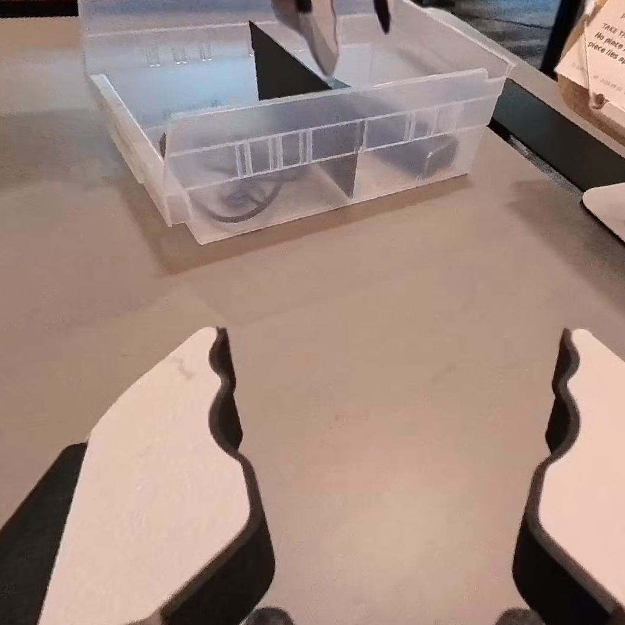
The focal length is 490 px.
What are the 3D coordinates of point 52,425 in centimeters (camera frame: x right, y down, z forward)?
(-13.4, 6.2, 28.2)

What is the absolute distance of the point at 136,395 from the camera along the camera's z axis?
4.08 inches

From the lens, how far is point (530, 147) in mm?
516

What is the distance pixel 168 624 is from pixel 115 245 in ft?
1.18

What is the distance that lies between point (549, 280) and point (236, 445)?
0.33m

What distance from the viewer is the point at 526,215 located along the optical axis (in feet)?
1.40

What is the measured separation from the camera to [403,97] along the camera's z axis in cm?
36.8

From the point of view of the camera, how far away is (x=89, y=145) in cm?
48.7

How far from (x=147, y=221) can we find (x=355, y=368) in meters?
0.21

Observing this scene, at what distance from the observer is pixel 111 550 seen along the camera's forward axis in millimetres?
71

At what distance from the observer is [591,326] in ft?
1.08

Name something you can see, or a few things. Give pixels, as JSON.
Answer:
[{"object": "clear bin", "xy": [473, 61]}]

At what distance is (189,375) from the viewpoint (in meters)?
0.11

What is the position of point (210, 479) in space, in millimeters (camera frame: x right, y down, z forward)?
(-16, 27, 81)
